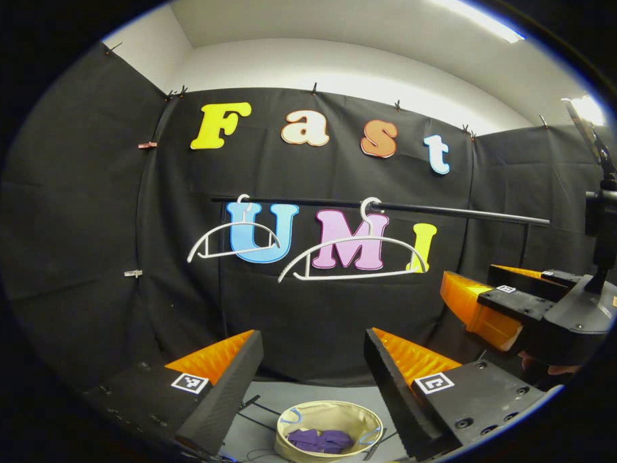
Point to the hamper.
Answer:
[329, 416]

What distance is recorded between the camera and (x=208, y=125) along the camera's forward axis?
904 mm

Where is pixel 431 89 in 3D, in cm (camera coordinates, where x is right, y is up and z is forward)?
(80.4, 107.1, 94.2)

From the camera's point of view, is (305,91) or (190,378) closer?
(190,378)

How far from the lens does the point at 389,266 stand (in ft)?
3.320

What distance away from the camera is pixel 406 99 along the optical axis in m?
0.963

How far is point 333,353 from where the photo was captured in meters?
0.998

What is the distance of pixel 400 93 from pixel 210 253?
4.853 feet

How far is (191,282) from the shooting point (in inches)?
37.86

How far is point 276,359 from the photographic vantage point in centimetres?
99.2

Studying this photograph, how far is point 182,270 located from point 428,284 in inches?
51.81

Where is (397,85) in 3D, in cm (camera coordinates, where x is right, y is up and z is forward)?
(54.9, 104.1, 95.5)

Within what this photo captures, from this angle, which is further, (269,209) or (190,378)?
(269,209)

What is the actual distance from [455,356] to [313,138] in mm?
1671

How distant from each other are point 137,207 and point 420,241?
4.848 feet

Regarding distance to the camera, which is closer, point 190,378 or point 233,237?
point 190,378

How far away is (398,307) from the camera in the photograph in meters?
1.019

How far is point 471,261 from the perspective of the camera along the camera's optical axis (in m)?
0.989
